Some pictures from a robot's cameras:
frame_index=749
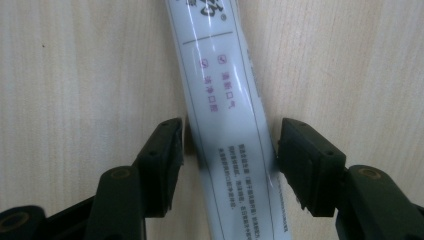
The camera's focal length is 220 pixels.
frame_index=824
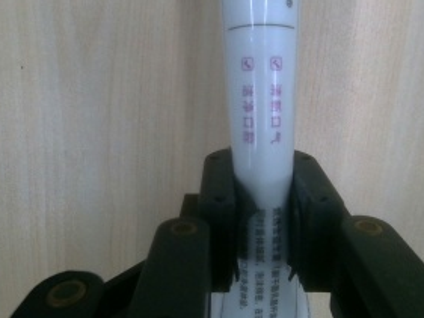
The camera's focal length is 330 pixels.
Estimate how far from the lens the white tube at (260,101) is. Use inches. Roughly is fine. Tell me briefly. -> Depth: 3 inches.
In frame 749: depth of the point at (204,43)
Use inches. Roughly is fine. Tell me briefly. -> Around 4 inches.
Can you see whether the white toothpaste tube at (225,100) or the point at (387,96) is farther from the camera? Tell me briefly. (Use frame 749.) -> The point at (387,96) is deeper.
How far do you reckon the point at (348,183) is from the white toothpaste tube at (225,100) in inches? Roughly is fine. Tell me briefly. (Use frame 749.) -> Just about 2 inches.
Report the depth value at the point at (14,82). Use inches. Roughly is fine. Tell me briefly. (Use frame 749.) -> Depth: 4 inches.
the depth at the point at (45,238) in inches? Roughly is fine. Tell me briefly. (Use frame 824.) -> It's about 7 inches away.
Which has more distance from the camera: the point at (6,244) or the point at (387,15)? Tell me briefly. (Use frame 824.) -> The point at (6,244) lies farther out.
